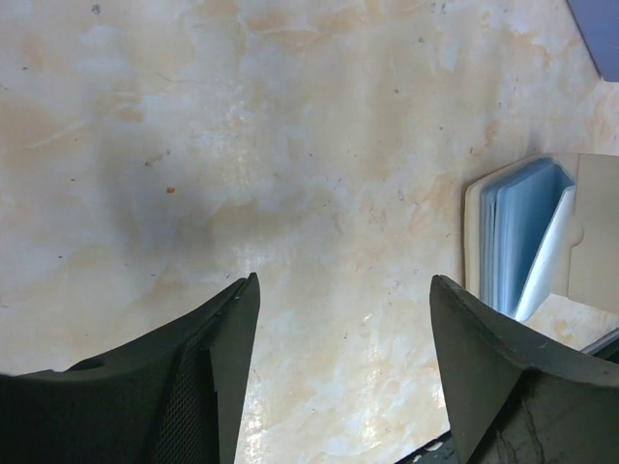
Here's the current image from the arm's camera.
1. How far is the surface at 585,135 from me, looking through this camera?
11.1 inches, roughly.
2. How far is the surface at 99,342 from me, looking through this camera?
5.8 inches, roughly.
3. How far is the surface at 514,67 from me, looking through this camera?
8.8 inches, roughly.
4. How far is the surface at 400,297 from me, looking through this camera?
8.8 inches, roughly.
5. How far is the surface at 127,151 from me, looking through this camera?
5.4 inches, roughly.
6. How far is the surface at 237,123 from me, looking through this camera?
6.0 inches, roughly.
